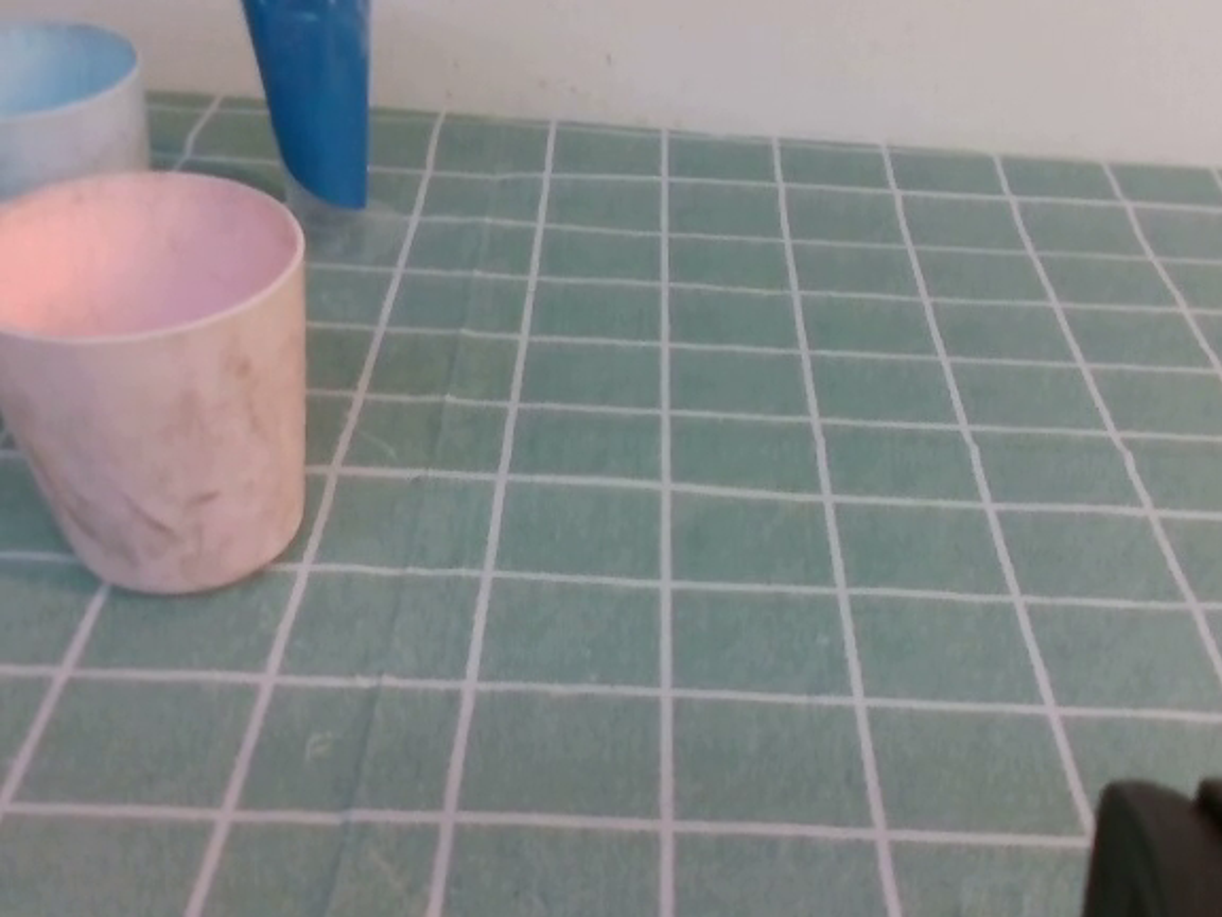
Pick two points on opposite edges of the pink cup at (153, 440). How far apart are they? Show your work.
True span ~ 9.9 cm
Opposite edges: (153, 172), (153, 591)
Span in pixels = 591 - 172 = 419 px
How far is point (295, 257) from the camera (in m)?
0.277
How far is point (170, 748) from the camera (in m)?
0.282
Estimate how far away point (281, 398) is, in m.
0.291
